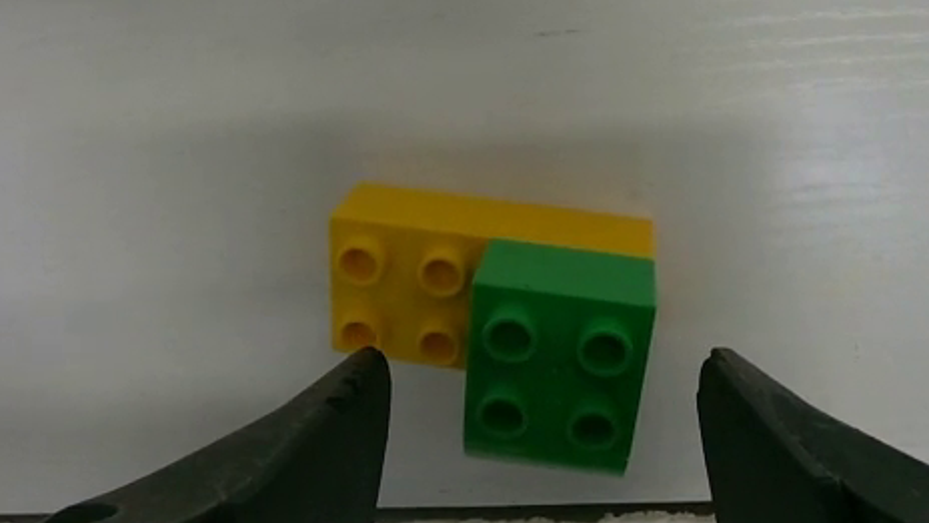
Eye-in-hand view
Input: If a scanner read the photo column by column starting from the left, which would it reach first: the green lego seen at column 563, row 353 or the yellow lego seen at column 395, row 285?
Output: the yellow lego
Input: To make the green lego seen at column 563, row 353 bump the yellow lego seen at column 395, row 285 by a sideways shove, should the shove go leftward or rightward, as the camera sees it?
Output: leftward
